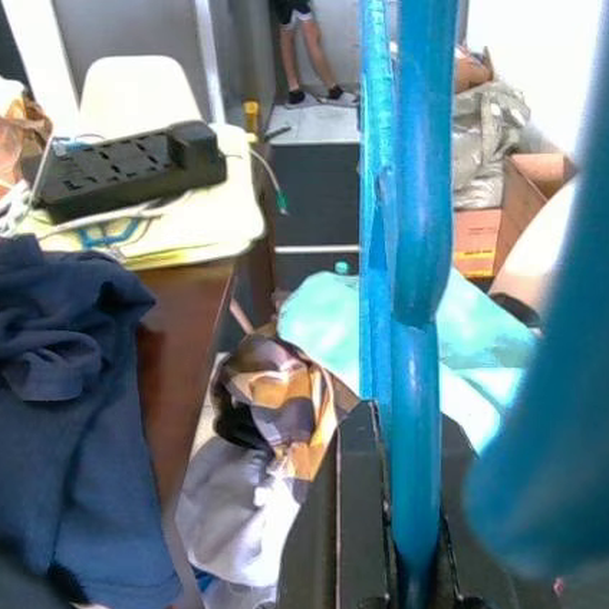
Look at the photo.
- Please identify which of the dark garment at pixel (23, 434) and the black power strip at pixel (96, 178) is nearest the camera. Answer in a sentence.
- In this photo, of the dark garment at pixel (23, 434) and the black power strip at pixel (96, 178), the one closer to the camera is the dark garment.
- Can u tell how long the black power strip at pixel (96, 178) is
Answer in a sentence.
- The real-world length of the black power strip at pixel (96, 178) comes to approximately 18.8 cm.
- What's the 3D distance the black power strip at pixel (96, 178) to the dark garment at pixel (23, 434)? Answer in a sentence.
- From the black power strip at pixel (96, 178) to the dark garment at pixel (23, 434) it is 34.1 cm.
